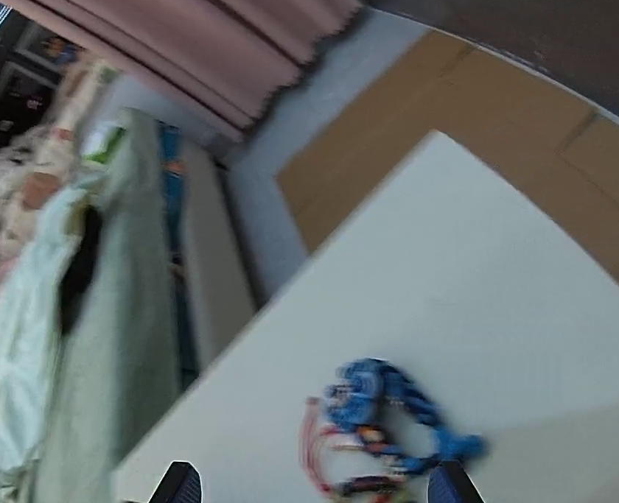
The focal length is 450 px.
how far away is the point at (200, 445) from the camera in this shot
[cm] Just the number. 31.4
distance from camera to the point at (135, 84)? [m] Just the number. 1.481
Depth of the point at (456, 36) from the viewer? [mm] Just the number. 1110
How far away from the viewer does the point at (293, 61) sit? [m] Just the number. 1.534
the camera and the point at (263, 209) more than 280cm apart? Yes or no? no
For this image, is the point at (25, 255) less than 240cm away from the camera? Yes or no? yes
